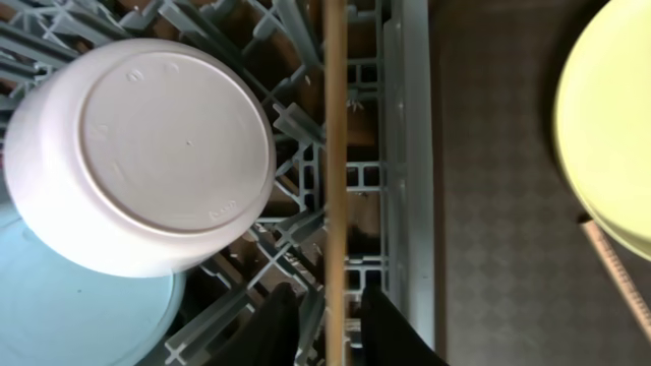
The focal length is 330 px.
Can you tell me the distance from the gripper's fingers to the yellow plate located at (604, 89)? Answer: The separation between the fingertips and the yellow plate located at (604, 89) measures 8.6 in.
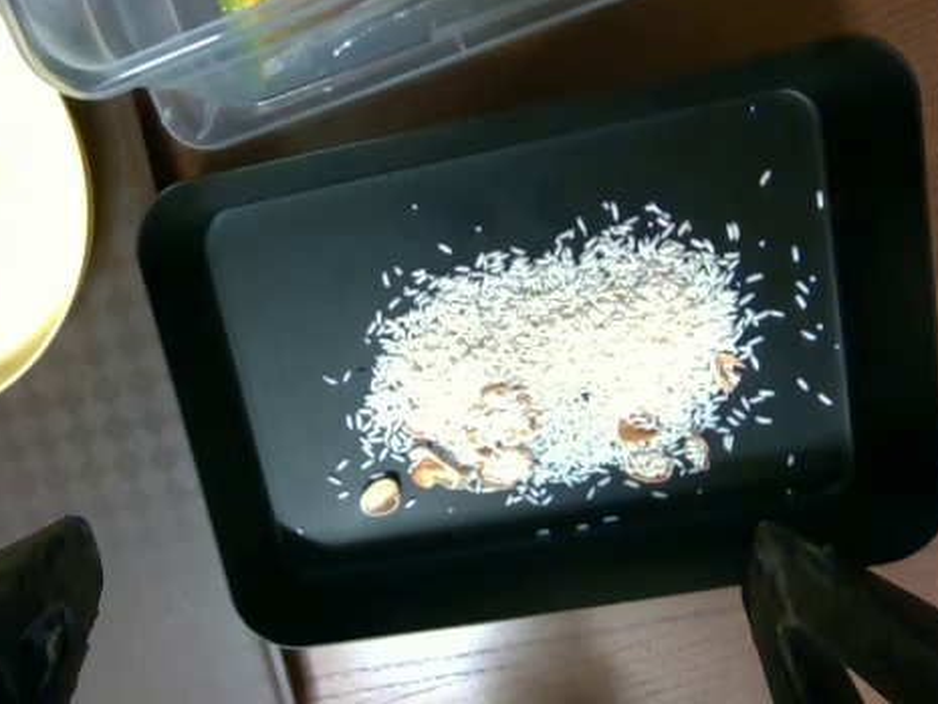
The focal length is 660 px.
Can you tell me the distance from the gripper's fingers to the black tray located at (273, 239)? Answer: The separation between the fingertips and the black tray located at (273, 239) measures 7.8 in.
